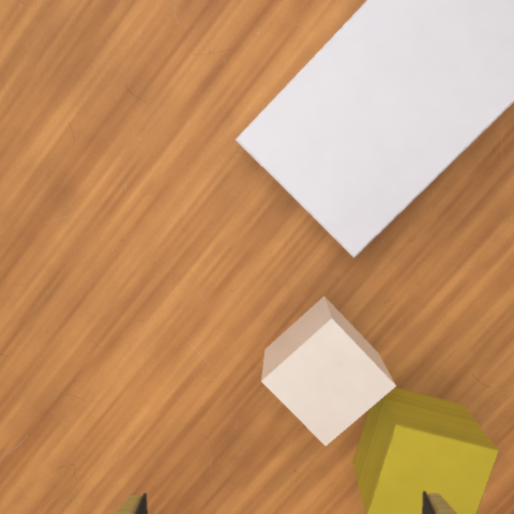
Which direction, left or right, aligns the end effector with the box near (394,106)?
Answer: right
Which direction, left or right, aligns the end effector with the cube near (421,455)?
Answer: right
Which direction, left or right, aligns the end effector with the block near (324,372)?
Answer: right
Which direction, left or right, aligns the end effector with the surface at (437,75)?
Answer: right
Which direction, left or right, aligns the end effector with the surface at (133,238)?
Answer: left
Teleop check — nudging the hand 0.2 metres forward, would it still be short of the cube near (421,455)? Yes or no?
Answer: No.
